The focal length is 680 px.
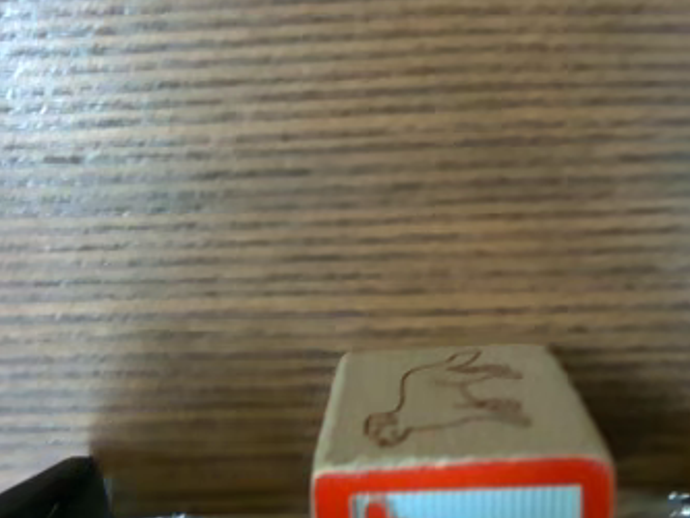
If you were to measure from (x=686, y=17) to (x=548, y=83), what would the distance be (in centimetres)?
1.9

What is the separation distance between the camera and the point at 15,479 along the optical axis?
105 mm

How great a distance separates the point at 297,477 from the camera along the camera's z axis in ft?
0.331

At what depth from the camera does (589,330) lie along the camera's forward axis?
0.091m

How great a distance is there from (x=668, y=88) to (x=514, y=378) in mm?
42

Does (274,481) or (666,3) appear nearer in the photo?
(666,3)

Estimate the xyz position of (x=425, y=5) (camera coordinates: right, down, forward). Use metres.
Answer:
(0.010, -0.032, 0.083)

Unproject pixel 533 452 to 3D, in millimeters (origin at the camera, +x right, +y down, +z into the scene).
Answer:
(19, 19, 65)

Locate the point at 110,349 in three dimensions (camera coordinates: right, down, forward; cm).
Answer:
(-3.2, 1.2, 9.8)

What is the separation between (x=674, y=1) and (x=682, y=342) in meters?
0.046

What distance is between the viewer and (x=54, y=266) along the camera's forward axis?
0.315ft

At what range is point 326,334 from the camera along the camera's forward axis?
95mm

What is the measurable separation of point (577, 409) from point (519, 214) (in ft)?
0.091

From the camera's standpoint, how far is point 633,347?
0.091 m

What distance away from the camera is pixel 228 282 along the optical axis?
9.4 centimetres

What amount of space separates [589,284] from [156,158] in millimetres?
60

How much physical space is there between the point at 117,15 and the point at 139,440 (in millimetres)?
58

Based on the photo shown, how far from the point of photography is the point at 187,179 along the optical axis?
92 millimetres

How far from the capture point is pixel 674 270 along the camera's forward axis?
0.287ft
